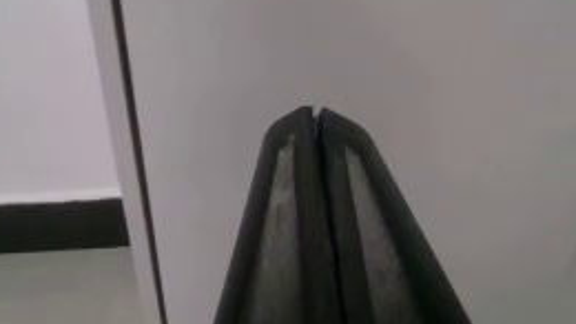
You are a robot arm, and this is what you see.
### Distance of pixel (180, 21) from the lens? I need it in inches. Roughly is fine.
approximately 11 in

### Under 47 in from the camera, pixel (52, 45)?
yep

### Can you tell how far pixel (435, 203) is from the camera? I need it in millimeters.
approximately 367 mm

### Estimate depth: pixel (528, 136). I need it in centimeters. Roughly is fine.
approximately 34 cm

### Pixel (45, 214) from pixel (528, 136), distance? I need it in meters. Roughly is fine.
approximately 0.52 m

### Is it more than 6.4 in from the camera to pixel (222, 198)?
yep

